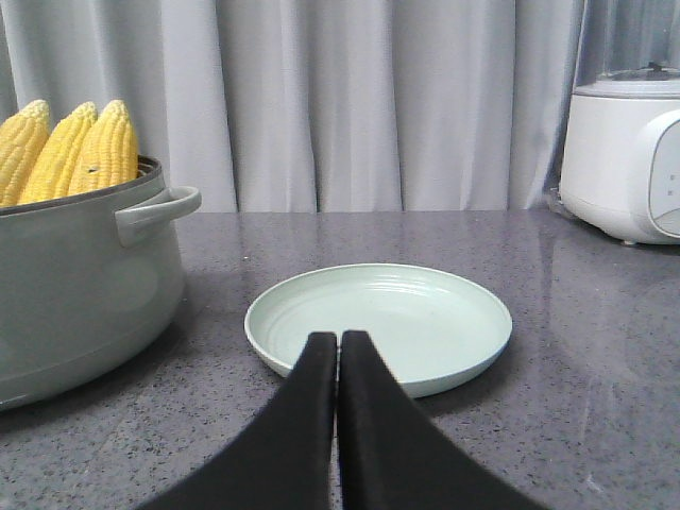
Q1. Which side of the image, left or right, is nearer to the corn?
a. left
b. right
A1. a

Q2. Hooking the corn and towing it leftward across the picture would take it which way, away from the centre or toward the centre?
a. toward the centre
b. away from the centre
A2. b

